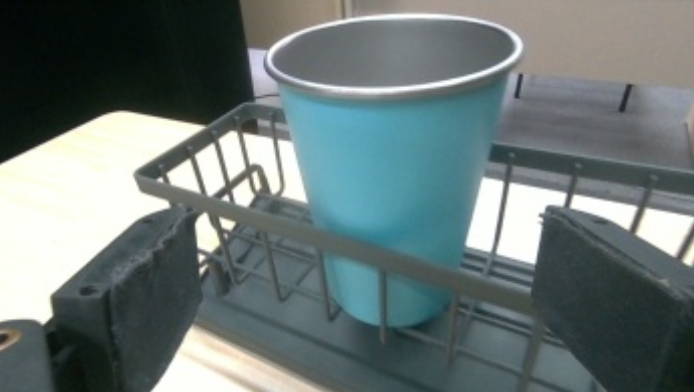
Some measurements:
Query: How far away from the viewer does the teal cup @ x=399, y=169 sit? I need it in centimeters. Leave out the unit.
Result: 13.6
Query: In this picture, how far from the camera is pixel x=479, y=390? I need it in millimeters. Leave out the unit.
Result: 194
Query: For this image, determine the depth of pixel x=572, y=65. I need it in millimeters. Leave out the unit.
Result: 1321
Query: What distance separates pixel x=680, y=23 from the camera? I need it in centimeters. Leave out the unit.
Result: 116.6
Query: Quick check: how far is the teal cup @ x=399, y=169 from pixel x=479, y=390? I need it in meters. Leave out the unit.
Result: 0.118
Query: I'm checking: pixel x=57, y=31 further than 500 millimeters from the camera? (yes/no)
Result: Yes
